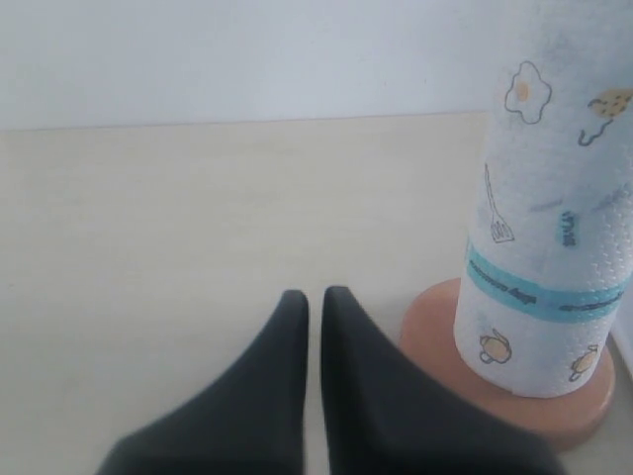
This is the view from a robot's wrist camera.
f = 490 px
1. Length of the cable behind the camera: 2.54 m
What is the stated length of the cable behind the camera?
The stated length of the cable is 2.54 m.
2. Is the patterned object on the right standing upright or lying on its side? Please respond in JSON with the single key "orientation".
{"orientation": "upright"}
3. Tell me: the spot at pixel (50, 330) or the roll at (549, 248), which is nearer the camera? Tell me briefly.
That's the roll at (549, 248).
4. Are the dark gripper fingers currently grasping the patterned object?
No, the gripper fingers are not grasping the patterned object.
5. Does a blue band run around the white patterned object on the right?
Yes, it does.
